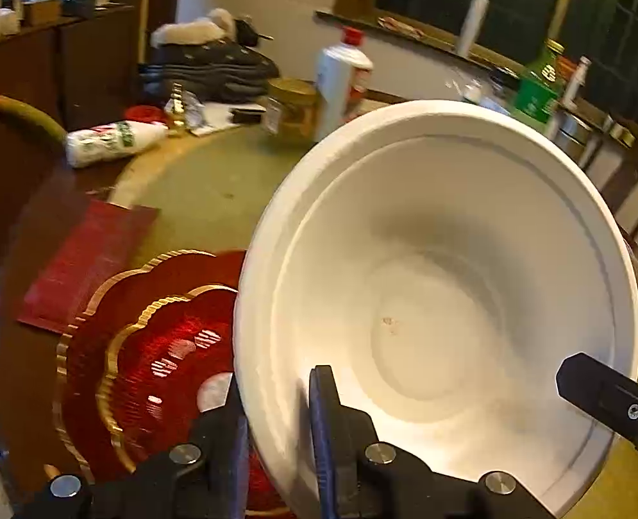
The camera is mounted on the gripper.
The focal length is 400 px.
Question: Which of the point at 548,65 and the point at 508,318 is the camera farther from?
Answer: the point at 548,65

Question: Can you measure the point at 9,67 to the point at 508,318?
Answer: 51.3in

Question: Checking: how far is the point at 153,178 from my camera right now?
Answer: 18.9in

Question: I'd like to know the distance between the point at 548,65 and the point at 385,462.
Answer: 36.6in

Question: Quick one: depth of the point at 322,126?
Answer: 22.6in

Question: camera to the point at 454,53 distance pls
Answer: 57.7in

